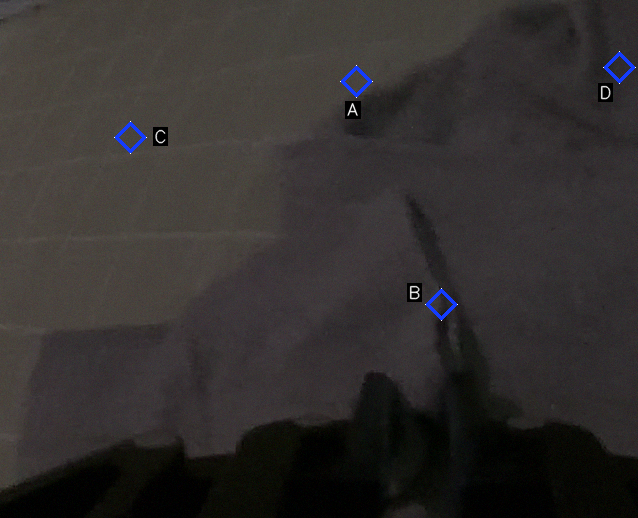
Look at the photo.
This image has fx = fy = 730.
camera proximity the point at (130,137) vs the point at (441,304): The point at (441,304)
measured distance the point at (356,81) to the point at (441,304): 139 mm
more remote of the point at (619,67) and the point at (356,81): The point at (356,81)
